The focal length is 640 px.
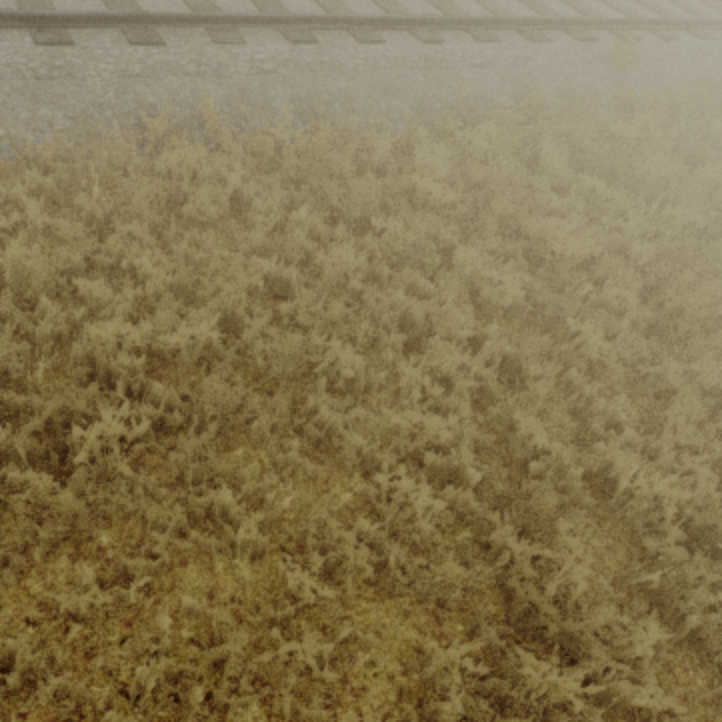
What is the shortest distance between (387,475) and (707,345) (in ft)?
13.4

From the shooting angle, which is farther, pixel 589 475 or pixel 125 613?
pixel 589 475

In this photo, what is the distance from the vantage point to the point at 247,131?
8323 mm

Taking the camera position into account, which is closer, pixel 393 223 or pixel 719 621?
pixel 719 621

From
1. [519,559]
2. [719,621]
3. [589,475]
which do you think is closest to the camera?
[519,559]

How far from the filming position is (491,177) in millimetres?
9034

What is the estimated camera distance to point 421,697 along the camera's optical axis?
15.1 feet

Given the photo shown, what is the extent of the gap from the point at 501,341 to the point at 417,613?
2991 mm

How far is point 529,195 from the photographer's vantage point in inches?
355

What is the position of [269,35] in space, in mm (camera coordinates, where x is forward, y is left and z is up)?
(9590, 1443, 4921)

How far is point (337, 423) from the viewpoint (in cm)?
563

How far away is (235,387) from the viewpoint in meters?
5.45

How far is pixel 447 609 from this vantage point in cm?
511

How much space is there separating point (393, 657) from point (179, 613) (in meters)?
1.58

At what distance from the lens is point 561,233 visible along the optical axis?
8.38 meters

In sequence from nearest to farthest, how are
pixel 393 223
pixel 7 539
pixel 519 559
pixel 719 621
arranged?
pixel 7 539
pixel 519 559
pixel 719 621
pixel 393 223

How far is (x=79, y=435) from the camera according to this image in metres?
4.49

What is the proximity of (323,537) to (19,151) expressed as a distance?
5.49 metres

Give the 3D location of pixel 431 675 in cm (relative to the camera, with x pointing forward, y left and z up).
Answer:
(464, -46, -222)

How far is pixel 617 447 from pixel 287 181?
16.4 feet

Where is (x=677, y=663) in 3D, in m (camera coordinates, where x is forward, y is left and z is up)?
(5.43, -2.41, -2.37)

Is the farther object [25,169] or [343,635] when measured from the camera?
[25,169]

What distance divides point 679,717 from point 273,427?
11.7ft
